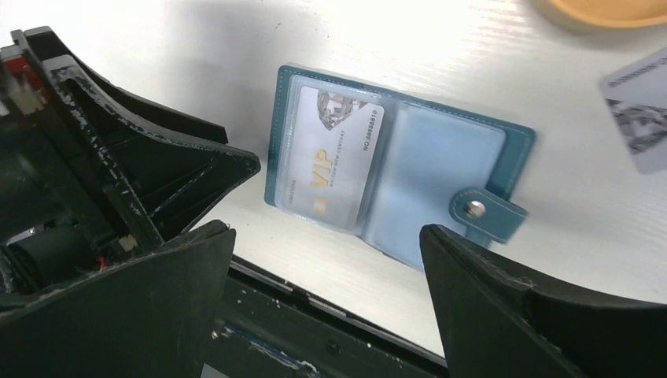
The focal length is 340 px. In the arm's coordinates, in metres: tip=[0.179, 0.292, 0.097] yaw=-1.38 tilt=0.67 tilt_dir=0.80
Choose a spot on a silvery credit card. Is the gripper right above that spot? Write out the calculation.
Silvery credit card: pixel (337, 120)
Going straight down, the gripper lands at: (373, 182)
Gap right in the picture ≈ -0.025 m
Gap up in the picture ≈ 0.036 m
Picture right, in the arm's axes = (cos(yaw), sin(yaw)) = (cos(-1.38), sin(-1.38)) = (0.190, -0.982)
Picture up, in the arm's axes = (-sin(yaw), cos(yaw)) = (0.982, 0.190)
Move = gap right × picture right + gap up × picture up = -0.025 × (0.190, -0.982) + 0.036 × (0.982, 0.190) = (0.031, 0.031) m
New position = tip + move = (0.179, 0.292) + (0.031, 0.031) = (0.210, 0.323) m
Length of the move = √(0.031² + 0.031²) = 0.044 m
Lined up (within 0.02 m)? 0.044 ≥ 0.02, so no
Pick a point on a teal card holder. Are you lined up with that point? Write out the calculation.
Teal card holder: pixel (438, 171)
Going straight down, the gripper lands at: (373, 182)
Gap right in the picture ≈ 0.038 m
Gap up in the picture ≈ 0.013 m
Picture right, in the arm's axes = (cos(yaw), sin(yaw)) = (cos(-1.38), sin(-1.38)) = (0.190, -0.982)
Picture up, in the arm's axes = (-sin(yaw), cos(yaw)) = (0.982, 0.190)
Move = gap right × picture right + gap up × picture up = 0.038 × (0.190, -0.982) + 0.013 × (0.982, 0.190) = (0.020, -0.035) m
New position = tip + move = (0.179, 0.292) + (0.020, -0.035) = (0.199, 0.257) m
Length of the move = √(0.020² + (-0.035)²) = 0.040 m
Lined up (within 0.02 m)? 0.040 ≥ 0.02, so no
